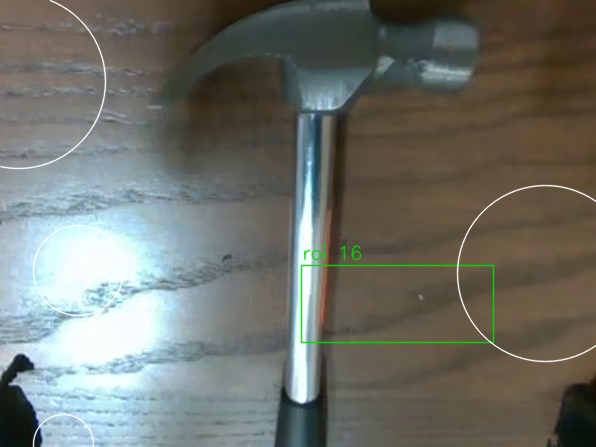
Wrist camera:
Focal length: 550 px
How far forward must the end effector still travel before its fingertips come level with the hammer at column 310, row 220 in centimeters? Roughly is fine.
about 5 cm
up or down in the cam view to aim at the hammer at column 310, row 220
up
